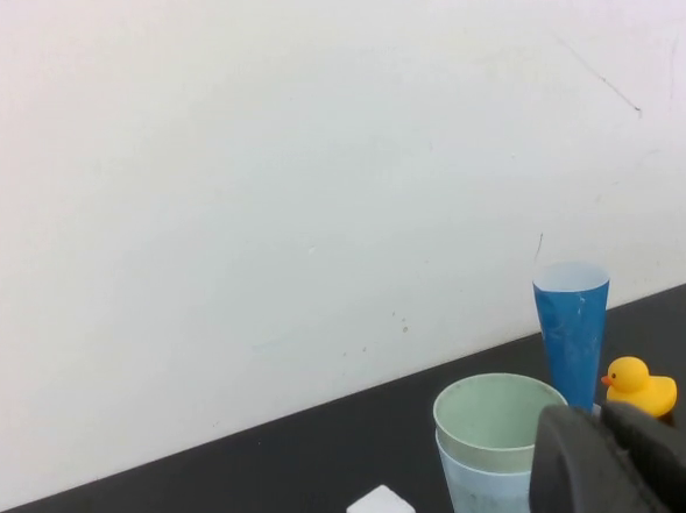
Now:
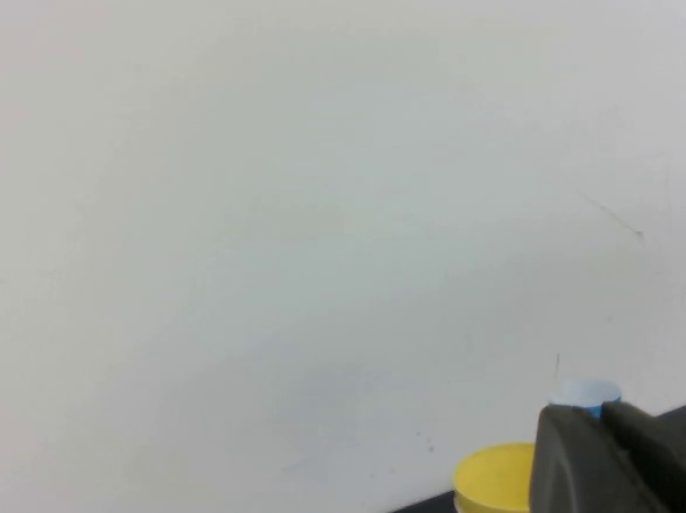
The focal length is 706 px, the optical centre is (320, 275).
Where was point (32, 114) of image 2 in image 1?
out of view
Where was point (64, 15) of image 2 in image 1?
out of view
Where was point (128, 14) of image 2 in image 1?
out of view
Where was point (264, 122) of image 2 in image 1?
out of view
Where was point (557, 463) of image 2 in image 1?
on the gripper
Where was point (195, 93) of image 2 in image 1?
out of view
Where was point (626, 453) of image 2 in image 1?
on the gripper
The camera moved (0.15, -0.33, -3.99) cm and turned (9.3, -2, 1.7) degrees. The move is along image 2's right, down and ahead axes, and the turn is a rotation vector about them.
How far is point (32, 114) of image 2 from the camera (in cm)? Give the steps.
Same point in image 1: out of view, so can't triangulate
Depth ≈ 45.6 cm
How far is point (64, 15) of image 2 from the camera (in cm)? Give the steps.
Same point in image 1: out of view, so can't triangulate
Depth ≈ 44.9 cm
